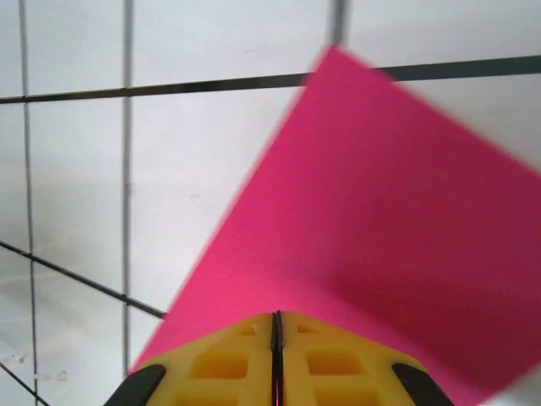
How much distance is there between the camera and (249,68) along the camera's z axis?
0.380 ft

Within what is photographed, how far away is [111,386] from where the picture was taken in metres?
0.181

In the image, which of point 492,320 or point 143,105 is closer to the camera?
point 492,320

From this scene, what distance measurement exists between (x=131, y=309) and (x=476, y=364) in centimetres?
14.6

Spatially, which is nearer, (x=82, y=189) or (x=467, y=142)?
(x=467, y=142)

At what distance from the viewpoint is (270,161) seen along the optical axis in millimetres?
114

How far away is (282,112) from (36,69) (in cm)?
16.9

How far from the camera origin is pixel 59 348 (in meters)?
0.209

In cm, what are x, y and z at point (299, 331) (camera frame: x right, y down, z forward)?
(0.7, 2.9, 7.8)

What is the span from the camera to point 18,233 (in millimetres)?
225

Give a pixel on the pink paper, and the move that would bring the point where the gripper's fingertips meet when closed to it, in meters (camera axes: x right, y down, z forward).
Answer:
(380,187), offset (0.029, -0.040, 0.002)

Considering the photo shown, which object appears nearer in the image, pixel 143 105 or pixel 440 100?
pixel 440 100

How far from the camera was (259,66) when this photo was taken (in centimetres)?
11.4

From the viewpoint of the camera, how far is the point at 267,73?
11.2cm

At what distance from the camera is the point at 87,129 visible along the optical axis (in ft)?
0.561

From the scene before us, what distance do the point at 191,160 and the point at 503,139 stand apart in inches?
4.08

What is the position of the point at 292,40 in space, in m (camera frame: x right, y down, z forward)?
(0.007, -0.053, 0.106)
